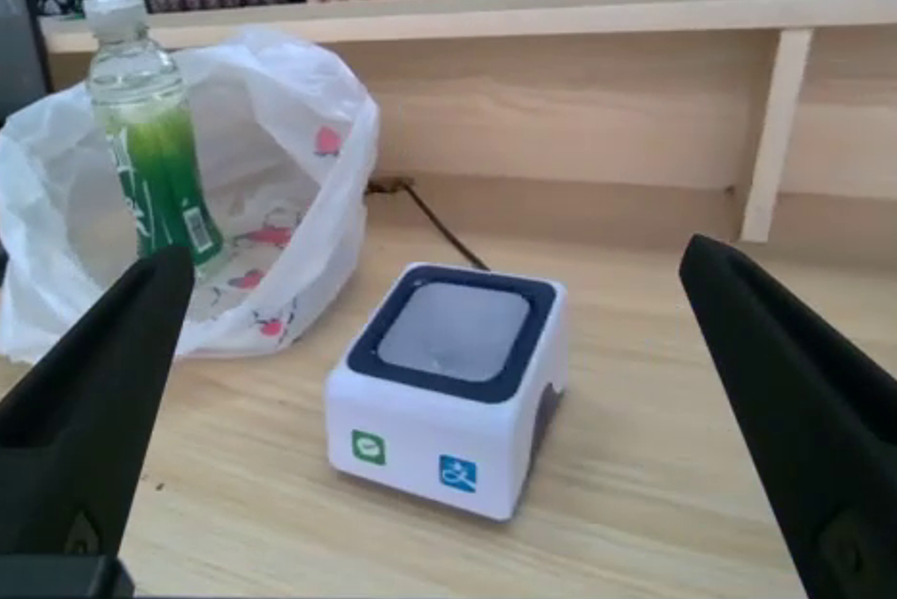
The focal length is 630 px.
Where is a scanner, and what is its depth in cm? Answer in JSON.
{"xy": [447, 391], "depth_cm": 28.3}
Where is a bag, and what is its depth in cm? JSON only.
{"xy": [281, 189], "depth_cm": 61.4}
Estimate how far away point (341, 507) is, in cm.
30.9
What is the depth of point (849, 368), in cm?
8.7
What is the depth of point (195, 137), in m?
0.53
